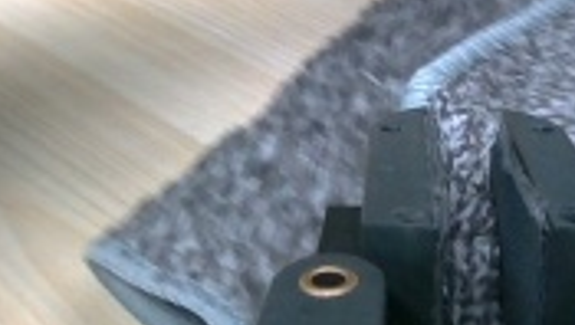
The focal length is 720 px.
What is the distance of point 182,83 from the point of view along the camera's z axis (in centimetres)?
19.8

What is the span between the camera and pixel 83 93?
20.1cm

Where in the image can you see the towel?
[461, 205]

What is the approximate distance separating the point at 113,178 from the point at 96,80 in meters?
0.038

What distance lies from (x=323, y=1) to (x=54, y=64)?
78 millimetres

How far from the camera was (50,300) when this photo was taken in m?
0.160

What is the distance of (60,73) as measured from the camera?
0.682 feet

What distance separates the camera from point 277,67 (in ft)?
0.645

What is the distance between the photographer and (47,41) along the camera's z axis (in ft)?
0.720

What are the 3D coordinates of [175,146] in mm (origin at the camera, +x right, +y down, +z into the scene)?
(-27, -4, 183)

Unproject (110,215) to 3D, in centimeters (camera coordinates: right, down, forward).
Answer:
(-3.9, 1.2, 17.3)

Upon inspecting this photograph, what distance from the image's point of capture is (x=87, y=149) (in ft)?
0.615

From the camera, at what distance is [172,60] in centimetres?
20.5
